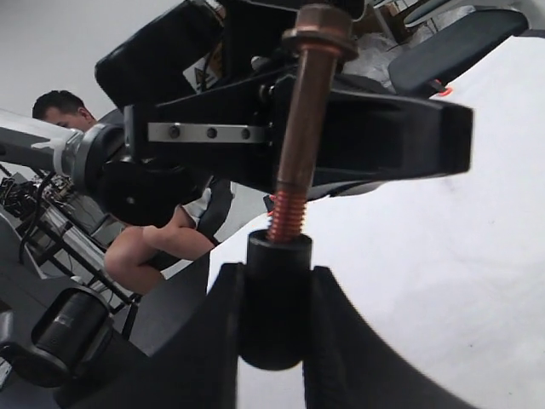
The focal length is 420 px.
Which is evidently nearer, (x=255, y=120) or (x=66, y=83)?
(x=255, y=120)

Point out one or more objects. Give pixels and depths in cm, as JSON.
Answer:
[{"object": "black sleeve", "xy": [274, 294], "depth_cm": 10.8}]

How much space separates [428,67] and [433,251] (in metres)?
1.175

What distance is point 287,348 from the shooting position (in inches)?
4.35

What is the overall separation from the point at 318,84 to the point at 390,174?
0.160ft

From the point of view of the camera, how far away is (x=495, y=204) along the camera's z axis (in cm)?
39.4

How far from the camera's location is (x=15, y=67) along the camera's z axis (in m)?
2.847

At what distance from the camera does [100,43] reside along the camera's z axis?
2836 mm

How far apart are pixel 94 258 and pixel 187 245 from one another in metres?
1.197

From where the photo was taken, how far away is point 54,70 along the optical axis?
286.8 centimetres

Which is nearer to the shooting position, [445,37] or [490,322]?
[490,322]

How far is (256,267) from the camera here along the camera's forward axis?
0.358ft

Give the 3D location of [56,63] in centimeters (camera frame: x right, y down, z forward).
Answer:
(-147.0, -83.5, 285.4)

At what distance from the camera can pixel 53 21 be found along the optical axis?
2.756 meters

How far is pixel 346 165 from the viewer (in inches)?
5.77

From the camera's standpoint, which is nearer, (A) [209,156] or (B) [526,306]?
(A) [209,156]

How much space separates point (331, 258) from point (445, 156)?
0.376 m

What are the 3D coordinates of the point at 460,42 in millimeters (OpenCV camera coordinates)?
(625, -481, 1402)
